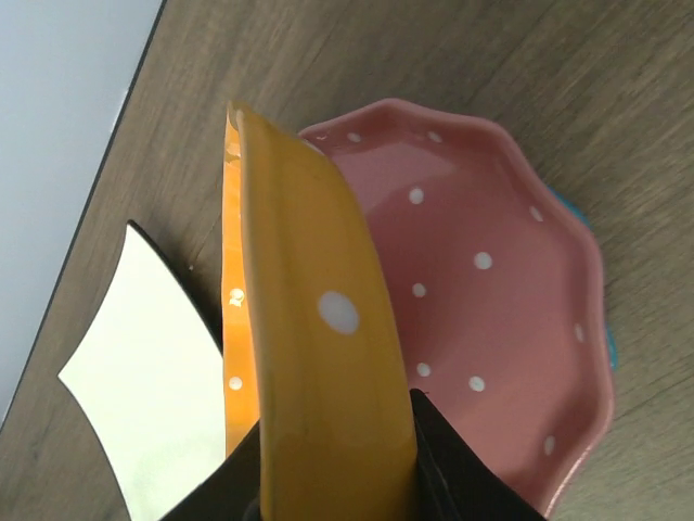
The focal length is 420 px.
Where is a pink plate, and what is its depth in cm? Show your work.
Position in the image: (492, 268)
Edges: (412, 104), (572, 473)
Span in pixels = √((572 − 412)² + (473 − 104)²) = 402 px
Physical span ≈ 14.8 cm
Distance = focal length × physical span / span in pixels = 420 × 14.8 / 402 = 15.5 cm
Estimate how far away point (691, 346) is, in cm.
15.6
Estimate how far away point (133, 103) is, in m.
0.373
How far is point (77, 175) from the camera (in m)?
0.440
